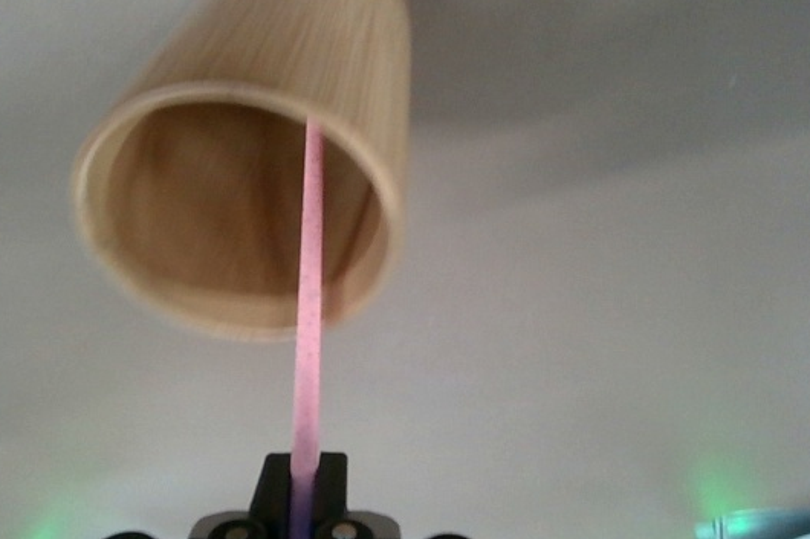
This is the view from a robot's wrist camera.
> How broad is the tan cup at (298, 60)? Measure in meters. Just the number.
0.080
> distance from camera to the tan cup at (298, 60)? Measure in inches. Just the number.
5.7
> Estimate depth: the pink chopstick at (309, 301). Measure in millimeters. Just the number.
163
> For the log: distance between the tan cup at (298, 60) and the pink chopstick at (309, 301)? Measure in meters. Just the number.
0.063
